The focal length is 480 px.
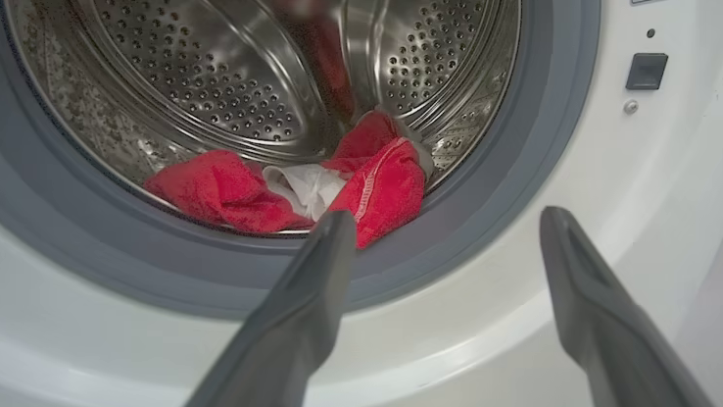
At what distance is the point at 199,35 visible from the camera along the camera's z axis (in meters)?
0.555

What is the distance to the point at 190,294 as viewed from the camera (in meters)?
0.313

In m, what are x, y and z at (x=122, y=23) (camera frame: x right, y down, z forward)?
(-0.244, -0.186, 0.514)

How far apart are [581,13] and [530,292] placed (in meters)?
0.198

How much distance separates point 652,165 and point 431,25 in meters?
0.337

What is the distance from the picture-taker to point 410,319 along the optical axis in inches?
13.72

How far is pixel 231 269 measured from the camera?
0.332m

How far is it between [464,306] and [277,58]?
38.3cm

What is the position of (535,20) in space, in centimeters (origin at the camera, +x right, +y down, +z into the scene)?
(9.6, -10.2, 24.7)

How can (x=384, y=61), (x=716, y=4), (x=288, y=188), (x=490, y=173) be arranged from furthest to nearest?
(x=384, y=61) > (x=288, y=188) > (x=490, y=173) > (x=716, y=4)

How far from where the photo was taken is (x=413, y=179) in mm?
351

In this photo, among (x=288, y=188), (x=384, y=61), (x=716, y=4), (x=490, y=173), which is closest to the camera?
(x=716, y=4)

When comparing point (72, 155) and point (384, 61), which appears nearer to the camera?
point (72, 155)

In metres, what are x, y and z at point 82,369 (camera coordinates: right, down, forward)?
(-0.168, 0.100, 0.333)

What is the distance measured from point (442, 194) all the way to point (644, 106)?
0.145 m

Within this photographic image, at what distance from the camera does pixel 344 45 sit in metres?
0.567

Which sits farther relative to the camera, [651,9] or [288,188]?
[288,188]

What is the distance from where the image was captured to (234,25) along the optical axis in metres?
0.559

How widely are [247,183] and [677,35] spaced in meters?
0.293

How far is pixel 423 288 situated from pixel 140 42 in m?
0.410

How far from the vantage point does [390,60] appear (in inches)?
22.41

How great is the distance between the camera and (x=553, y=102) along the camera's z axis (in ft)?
0.836

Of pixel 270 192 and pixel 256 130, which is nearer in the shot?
pixel 270 192
